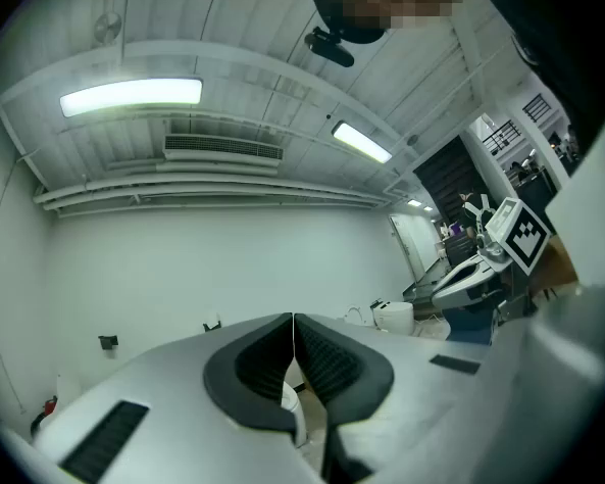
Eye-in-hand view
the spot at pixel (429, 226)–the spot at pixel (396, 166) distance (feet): 17.4
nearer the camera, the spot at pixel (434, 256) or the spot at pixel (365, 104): spot at pixel (365, 104)
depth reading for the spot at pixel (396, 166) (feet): 9.2
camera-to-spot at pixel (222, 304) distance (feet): 4.8
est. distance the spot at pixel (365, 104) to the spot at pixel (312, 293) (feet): 8.2
